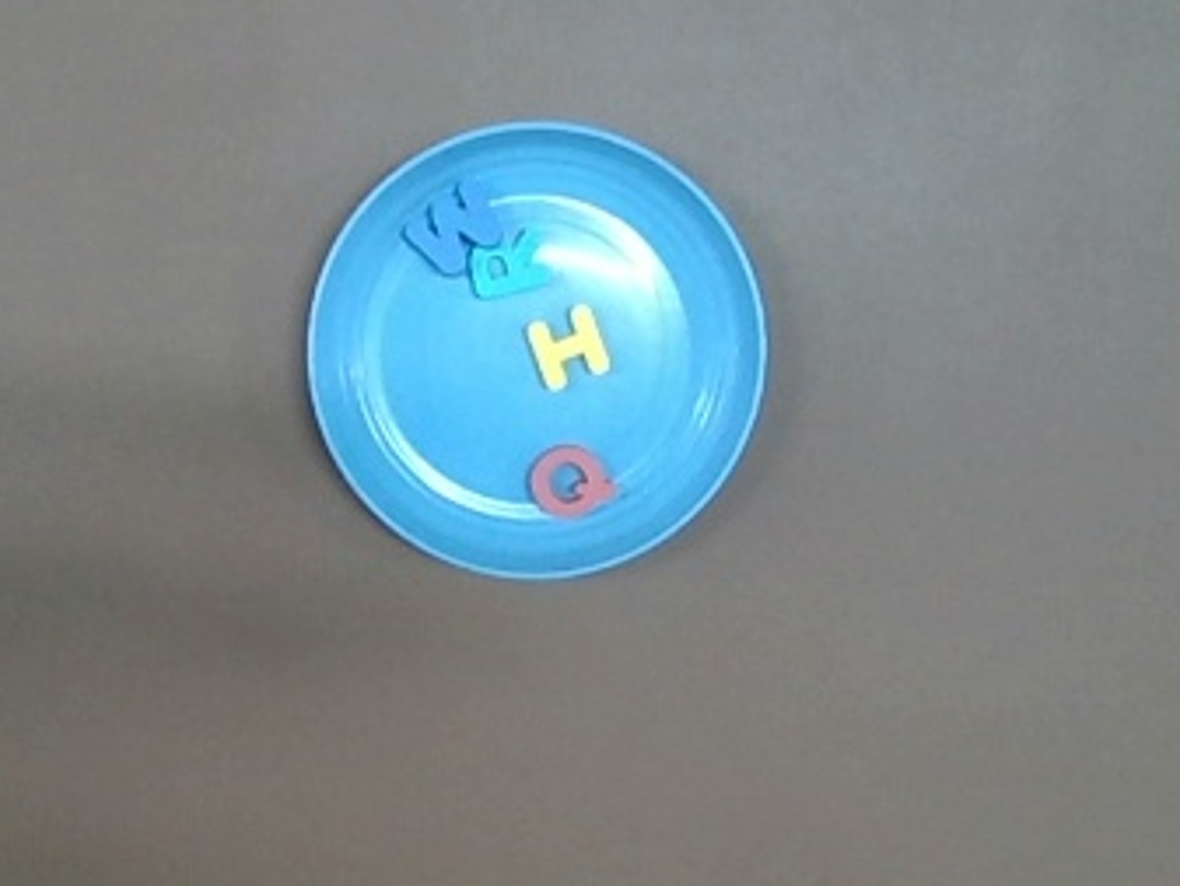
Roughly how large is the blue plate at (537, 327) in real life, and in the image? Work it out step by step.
True size ≈ 19.8 cm
Opposite edges: (309, 350), (765, 350)
Size in the image = 765 − 309 = 456 px
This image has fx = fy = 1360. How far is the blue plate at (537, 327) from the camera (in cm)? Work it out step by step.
Depth = focal length × true size ÷ size in the image = 1360 × 19.8 ÷ 456 = 59.1 cm
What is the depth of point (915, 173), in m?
0.592
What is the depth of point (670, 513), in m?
0.601
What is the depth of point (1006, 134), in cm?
58.9
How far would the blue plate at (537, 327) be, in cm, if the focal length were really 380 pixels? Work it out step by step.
Depth = focal length × true size ÷ size in the image = 380 × 19.8 ÷ 456 = 16.5 cm
